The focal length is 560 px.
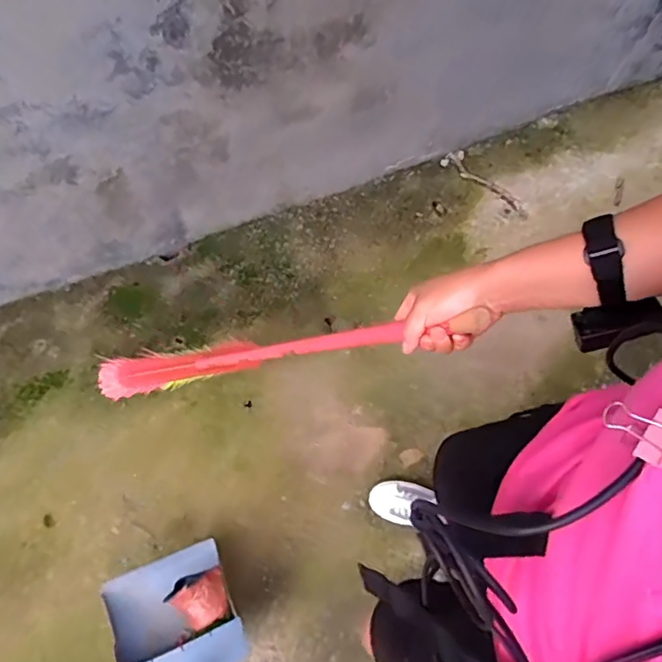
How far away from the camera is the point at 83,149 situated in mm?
1096

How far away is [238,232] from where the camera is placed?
5.149ft

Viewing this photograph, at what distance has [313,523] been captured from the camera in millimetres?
1336

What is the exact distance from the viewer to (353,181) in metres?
1.616

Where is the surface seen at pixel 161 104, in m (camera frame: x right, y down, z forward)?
(-0.329, -0.440, 1.084)

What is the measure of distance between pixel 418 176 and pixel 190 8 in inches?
35.20

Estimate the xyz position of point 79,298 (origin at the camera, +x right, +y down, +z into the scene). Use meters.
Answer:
(-0.678, -0.089, 1.501)

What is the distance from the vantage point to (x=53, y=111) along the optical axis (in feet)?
3.250

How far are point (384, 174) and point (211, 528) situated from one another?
1.083 meters

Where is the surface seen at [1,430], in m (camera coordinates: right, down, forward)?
(-0.838, 0.253, 1.415)

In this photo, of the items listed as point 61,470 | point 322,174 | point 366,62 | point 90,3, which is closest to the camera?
point 90,3

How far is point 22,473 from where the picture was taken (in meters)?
1.384

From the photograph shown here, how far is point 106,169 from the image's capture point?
117.9 centimetres

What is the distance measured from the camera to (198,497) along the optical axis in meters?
1.350

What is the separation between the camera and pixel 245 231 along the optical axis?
156.9cm

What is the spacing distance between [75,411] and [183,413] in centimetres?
27.5

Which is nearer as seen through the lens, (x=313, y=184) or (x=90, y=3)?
(x=90, y=3)

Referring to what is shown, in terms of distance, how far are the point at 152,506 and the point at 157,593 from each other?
237mm

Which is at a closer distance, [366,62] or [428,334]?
[428,334]

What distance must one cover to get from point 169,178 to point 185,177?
4.3 centimetres

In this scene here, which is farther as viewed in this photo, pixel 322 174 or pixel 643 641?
pixel 322 174

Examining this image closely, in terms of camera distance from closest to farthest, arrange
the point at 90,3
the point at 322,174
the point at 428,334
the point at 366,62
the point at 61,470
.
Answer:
1. the point at 428,334
2. the point at 90,3
3. the point at 366,62
4. the point at 61,470
5. the point at 322,174

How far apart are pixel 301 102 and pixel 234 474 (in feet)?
2.941
